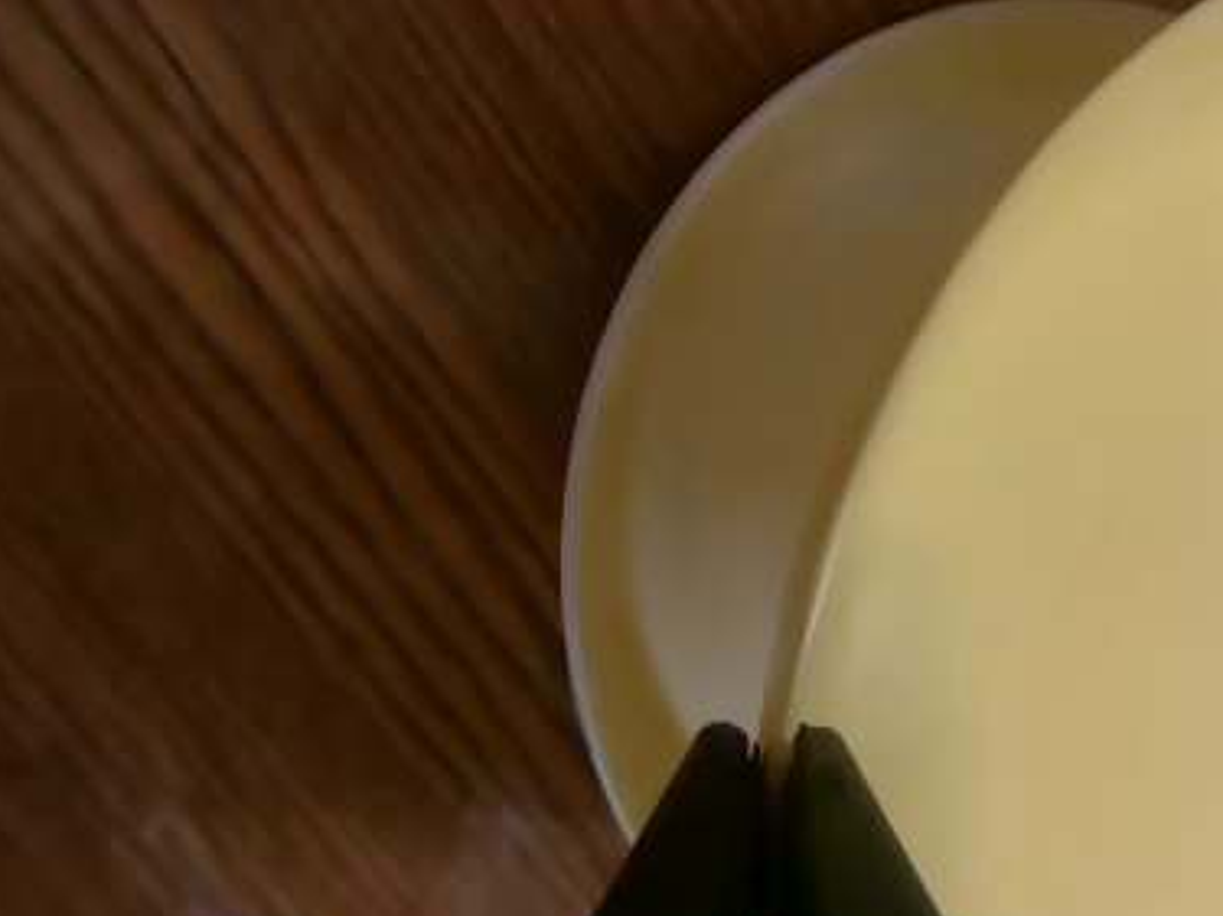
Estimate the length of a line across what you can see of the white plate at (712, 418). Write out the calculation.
True size: about 13.2 cm
Edge pixels: (577, 701), (979, 3)
Apparent size = sqrt((979 - 577)^2 + (701 - 3)^2) = 805 px
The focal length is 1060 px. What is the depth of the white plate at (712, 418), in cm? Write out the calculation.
Depth = focal length * true size / apparent size = 1060 * 13.2 / 805 = 17.4 cm
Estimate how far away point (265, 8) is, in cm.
16.1
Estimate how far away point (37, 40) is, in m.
0.15
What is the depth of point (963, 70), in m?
0.18
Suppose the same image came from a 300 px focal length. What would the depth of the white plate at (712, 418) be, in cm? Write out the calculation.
Depth = focal length * true size / apparent size = 300 * 13.2 / 805 = 4.9 cm
